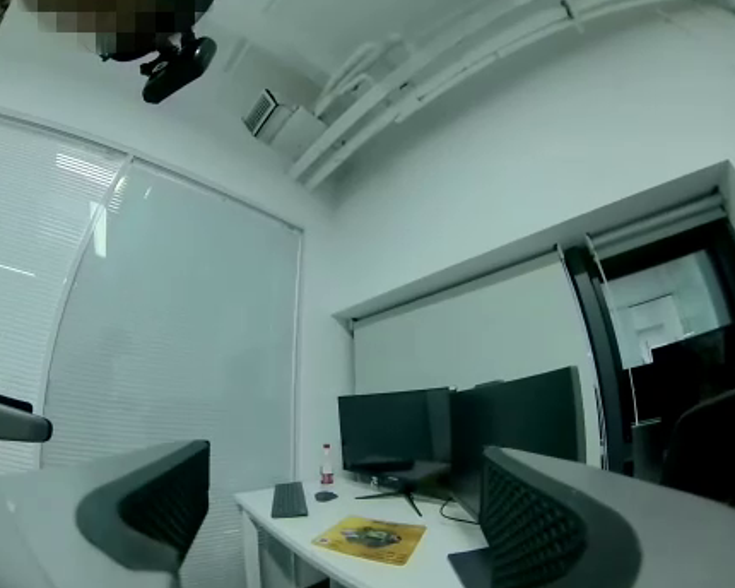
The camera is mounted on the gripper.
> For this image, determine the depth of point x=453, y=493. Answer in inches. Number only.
23.7
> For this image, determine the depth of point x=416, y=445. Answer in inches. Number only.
33.8
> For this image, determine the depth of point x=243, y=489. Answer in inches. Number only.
36.3
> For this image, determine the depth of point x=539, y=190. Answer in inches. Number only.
39.7
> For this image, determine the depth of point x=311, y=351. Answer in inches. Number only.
58.3
